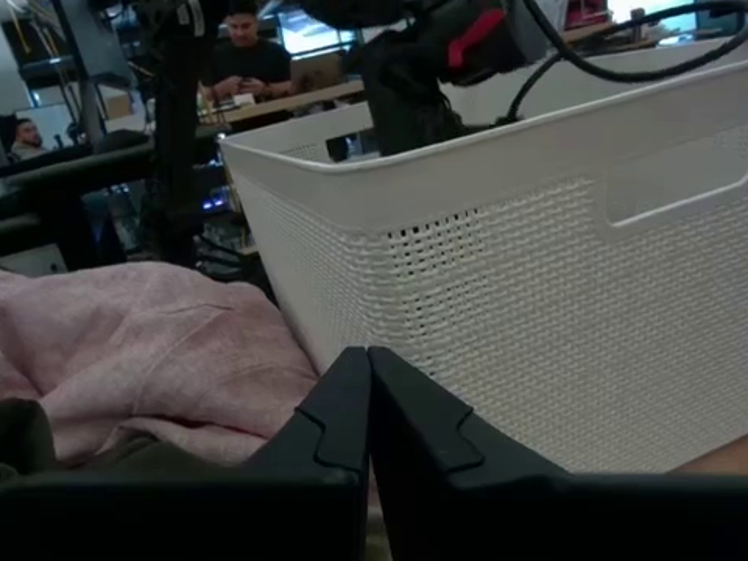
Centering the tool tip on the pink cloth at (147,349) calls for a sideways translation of 0.131 meters left.
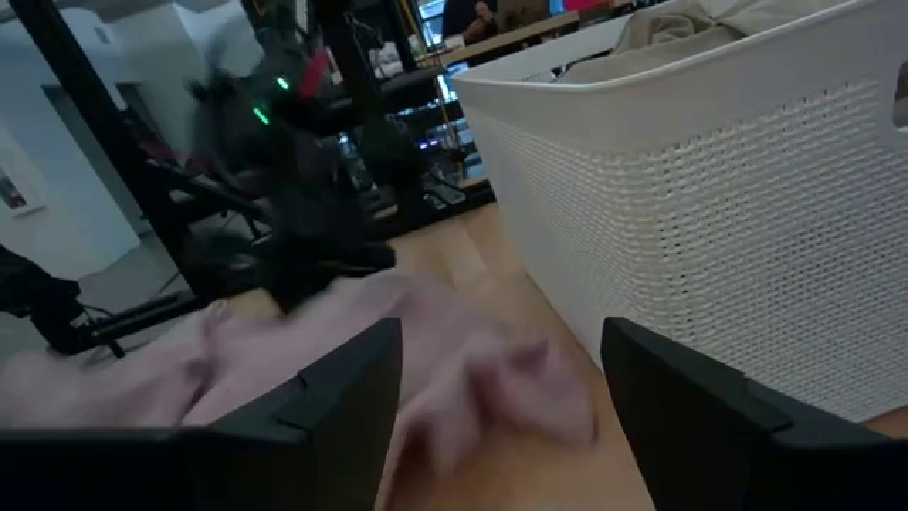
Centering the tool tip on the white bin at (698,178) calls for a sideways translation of 0.078 meters right.
